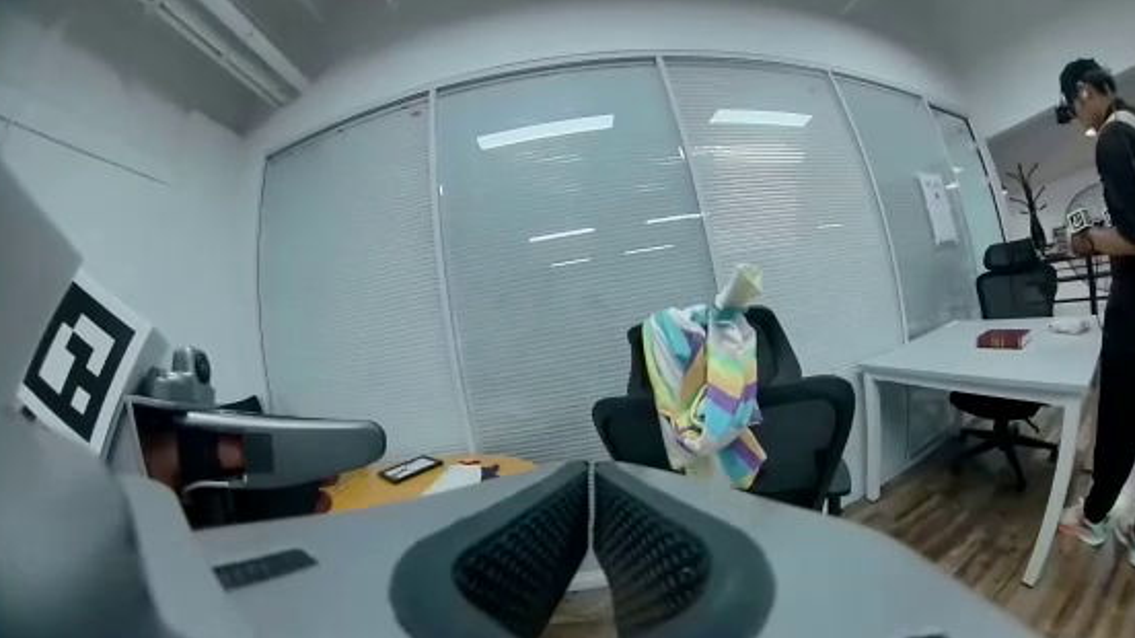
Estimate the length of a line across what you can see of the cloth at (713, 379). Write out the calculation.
Physical size ≈ 15.7 cm
Edges: (650, 382), (754, 378)
Size in the image = √((754 - 650)² + (382 - 378)²) = 104 px
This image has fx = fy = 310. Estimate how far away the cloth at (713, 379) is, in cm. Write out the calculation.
Distance = focal length × physical size / size in the image = 310 × 15.7 / 104 = 46.8 cm
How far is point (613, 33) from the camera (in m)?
1.20
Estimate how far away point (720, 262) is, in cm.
117.3
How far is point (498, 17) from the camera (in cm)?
116.8
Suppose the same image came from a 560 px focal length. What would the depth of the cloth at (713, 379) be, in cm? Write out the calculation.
Distance = focal length × physical size / size in the image = 560 × 15.7 / 104 = 84.5 cm
